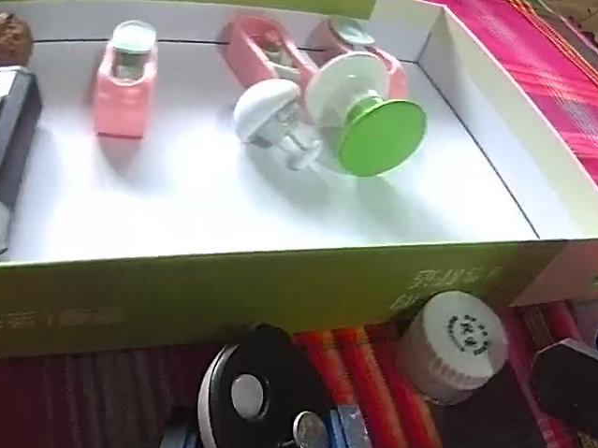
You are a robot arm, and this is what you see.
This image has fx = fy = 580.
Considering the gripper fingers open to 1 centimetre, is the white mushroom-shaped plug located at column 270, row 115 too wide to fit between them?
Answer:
yes
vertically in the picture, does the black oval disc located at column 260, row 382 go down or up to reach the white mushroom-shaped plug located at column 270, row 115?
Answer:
up
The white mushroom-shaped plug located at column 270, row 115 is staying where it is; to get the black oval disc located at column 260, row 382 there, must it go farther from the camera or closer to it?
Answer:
farther
